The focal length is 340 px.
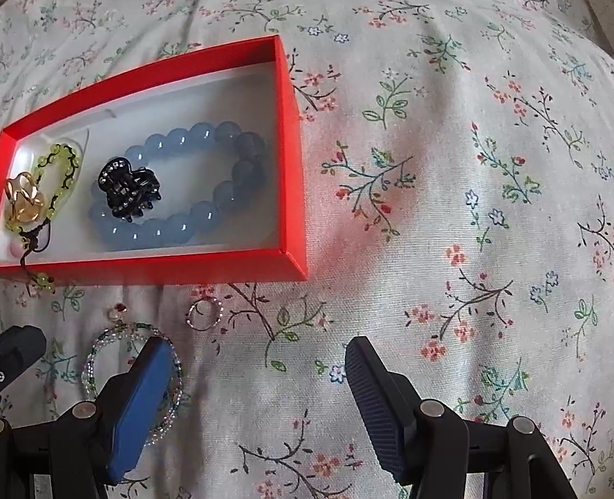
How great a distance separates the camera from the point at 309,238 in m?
0.16

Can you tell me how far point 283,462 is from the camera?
5.01 inches

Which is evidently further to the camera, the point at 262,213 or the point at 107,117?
the point at 107,117

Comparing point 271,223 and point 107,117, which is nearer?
point 271,223

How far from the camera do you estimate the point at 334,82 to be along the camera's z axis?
176 mm

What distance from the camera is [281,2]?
0.663 feet

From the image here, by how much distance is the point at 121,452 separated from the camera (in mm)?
59

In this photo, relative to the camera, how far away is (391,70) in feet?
0.58

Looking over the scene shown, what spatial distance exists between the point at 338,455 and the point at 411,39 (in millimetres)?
239

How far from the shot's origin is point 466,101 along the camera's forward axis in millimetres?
166

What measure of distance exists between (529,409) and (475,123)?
6.01 inches

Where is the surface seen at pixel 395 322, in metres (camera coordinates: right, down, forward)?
(0.040, 0.032, 0.142)

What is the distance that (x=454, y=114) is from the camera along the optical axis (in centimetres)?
16.4

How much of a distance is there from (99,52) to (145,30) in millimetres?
49

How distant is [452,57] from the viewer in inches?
6.78

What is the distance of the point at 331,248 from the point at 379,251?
2.2 cm

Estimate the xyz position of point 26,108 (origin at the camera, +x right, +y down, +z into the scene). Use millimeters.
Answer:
(-246, -133, 203)

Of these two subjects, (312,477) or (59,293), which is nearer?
(312,477)

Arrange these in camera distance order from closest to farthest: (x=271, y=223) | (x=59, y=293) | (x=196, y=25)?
(x=271, y=223) → (x=59, y=293) → (x=196, y=25)

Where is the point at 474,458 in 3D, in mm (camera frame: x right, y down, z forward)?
(44, 51, 65)

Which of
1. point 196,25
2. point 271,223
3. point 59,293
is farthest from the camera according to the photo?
point 196,25

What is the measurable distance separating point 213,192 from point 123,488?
0.16 m

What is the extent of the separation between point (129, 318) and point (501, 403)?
0.20 meters
